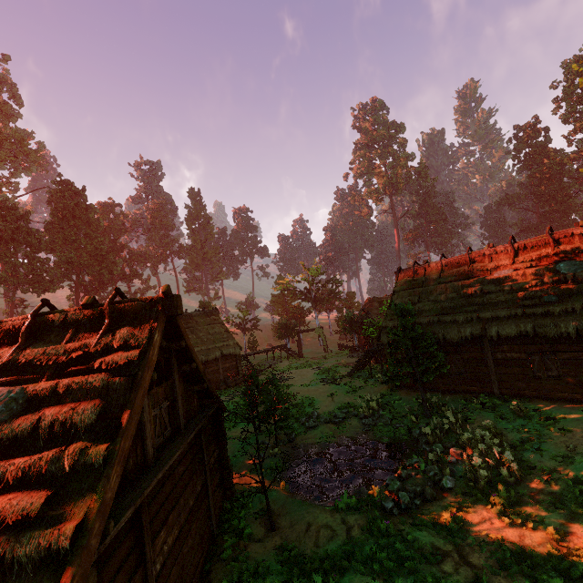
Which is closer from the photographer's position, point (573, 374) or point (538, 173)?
point (573, 374)

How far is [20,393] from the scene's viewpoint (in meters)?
5.99

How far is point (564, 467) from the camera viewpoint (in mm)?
9445

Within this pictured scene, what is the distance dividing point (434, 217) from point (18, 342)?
74.3 meters

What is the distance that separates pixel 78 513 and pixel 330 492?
1002 centimetres

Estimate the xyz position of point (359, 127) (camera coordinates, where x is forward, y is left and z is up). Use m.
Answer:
(71.56, -16.66, 40.37)

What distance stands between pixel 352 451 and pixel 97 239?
1921 inches

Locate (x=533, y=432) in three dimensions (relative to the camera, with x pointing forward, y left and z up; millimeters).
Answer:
(11648, -9665, -5624)

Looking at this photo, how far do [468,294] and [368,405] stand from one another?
8981 mm

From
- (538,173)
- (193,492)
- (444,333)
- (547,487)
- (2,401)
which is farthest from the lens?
(538,173)

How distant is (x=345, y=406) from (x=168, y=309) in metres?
14.4

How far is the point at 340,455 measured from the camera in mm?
14562

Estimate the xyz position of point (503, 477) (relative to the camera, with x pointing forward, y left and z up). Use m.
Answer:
(10.19, -7.40, -6.51)

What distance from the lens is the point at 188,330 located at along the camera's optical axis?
28562 mm

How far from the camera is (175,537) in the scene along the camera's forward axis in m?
7.02

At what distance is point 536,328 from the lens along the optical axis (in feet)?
43.7

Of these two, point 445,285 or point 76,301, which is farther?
point 76,301

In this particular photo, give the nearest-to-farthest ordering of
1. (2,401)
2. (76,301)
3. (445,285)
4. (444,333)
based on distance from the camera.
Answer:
(2,401) → (444,333) → (445,285) → (76,301)

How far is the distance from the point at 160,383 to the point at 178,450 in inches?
72.3

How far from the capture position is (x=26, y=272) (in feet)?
134

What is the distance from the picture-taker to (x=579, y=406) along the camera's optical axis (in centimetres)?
1230

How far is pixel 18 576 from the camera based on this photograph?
3.95 meters

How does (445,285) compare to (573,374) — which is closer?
(573,374)
